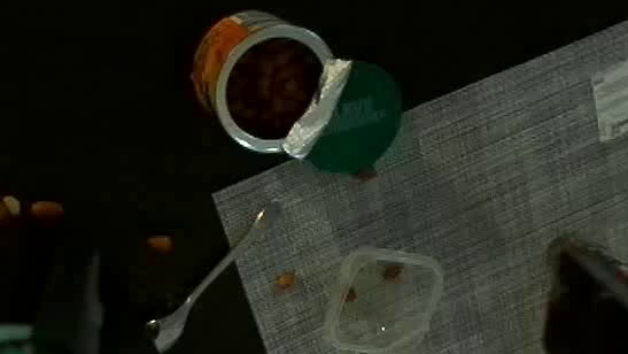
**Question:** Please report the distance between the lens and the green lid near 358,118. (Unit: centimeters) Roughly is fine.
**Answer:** Roughly 64 centimeters.

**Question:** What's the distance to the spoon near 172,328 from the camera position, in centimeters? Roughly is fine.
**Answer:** Roughly 66 centimeters.

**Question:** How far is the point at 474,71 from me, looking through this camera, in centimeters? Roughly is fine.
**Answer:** Roughly 68 centimeters.

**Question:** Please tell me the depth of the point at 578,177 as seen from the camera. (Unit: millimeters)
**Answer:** Roughly 763 millimeters.

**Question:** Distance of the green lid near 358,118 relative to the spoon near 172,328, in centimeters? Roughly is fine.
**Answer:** Roughly 22 centimeters.

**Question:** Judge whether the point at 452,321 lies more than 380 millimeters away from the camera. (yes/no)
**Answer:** Yes.

